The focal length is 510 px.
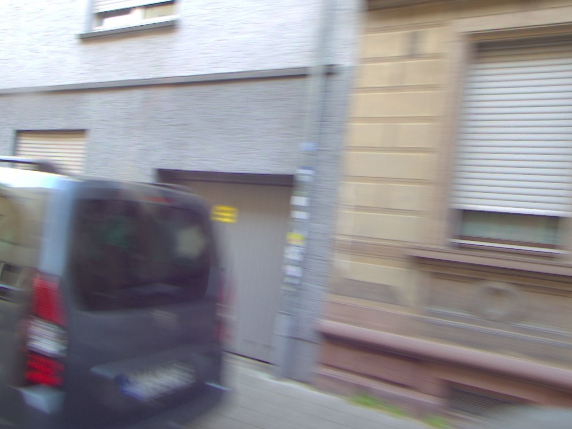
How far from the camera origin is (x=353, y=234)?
17.5 feet

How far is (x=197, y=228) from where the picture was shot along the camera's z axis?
10.8 ft

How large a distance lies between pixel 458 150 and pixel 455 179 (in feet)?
0.91

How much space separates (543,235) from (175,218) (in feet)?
11.5

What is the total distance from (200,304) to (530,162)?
335 centimetres

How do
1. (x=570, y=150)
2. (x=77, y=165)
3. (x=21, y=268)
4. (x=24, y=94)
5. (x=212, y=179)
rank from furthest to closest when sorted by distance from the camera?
(x=24, y=94)
(x=77, y=165)
(x=212, y=179)
(x=570, y=150)
(x=21, y=268)

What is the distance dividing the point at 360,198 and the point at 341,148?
0.56 metres

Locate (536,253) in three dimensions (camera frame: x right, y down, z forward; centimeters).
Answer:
(226, 35, 478)

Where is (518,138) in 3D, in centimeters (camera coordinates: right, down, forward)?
(214, -67, 494)

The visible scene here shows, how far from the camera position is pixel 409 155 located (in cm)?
519

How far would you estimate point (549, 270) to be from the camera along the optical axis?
4.41 metres

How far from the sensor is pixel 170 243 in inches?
118

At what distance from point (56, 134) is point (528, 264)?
678 cm

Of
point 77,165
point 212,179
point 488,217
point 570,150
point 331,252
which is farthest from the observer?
point 77,165

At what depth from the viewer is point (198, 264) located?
3.19 meters

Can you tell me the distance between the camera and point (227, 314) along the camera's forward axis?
3631 millimetres

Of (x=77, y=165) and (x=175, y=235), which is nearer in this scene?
(x=175, y=235)

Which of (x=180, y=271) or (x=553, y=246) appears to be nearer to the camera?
(x=180, y=271)

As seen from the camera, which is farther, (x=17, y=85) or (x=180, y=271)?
(x=17, y=85)

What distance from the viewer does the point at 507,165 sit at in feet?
16.2

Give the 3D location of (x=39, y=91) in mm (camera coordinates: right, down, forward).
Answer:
(-3905, -1872, 7934)

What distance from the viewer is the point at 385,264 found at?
5.17m

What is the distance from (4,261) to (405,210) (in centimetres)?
379
